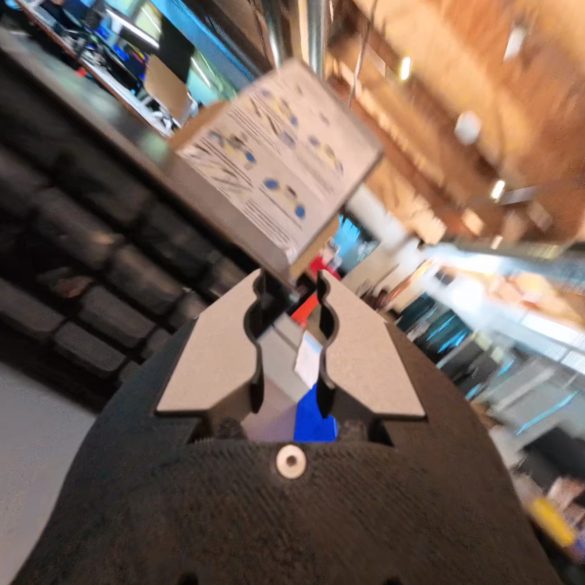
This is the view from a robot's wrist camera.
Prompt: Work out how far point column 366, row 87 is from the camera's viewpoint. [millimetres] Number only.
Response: 3855

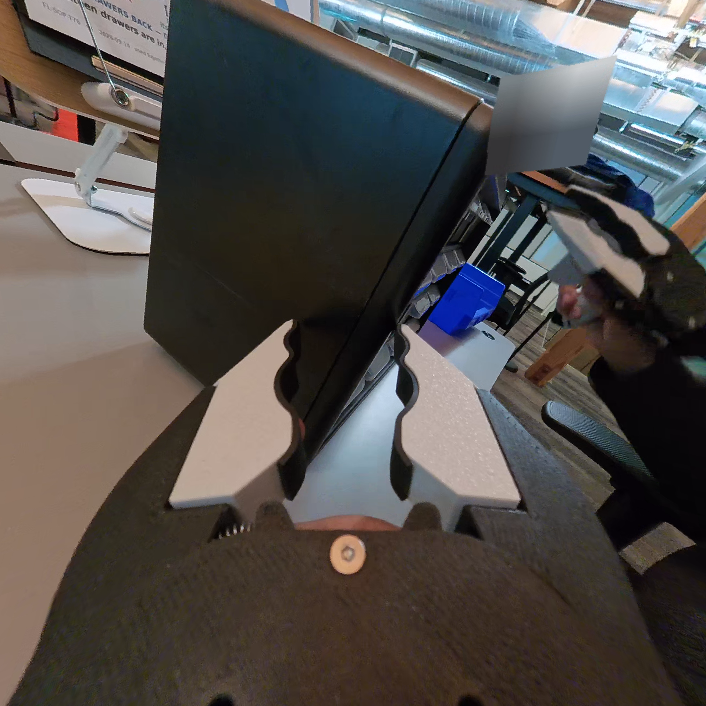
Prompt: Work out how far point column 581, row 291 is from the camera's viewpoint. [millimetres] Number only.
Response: 292

